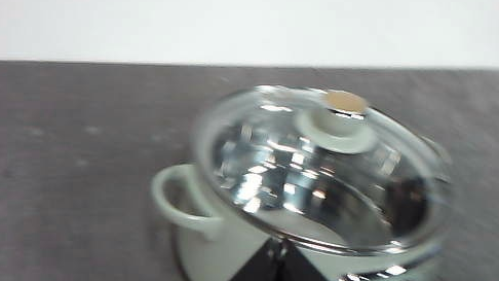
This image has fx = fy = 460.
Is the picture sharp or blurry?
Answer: Somewhat blurry
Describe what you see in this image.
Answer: A pale pot with a clear lid sits on a dark grey surface in front of a white background, with dark gripper tips visible at the bottom edge.
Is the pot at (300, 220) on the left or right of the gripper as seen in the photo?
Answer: right
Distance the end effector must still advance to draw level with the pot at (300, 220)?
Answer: 35.6cm
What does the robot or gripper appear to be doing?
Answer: It seems to be working near a covered pot, though the exact task isn't clear.
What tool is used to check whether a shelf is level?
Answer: A spirit level
